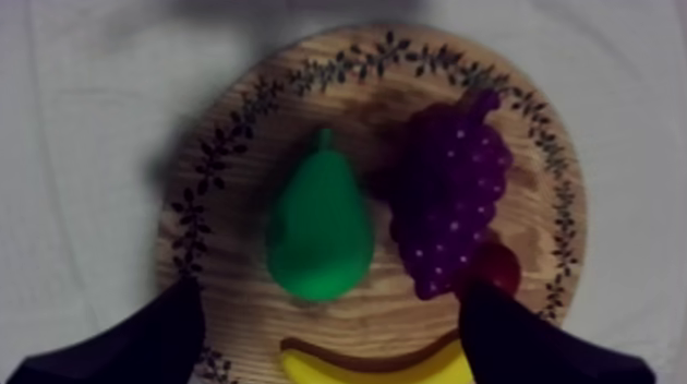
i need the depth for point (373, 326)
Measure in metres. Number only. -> 0.276
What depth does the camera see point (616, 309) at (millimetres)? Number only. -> 329
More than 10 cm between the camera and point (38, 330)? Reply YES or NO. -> YES
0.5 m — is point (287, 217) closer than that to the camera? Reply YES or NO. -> YES
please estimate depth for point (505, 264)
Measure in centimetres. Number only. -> 24.3
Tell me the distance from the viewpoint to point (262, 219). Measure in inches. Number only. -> 9.8
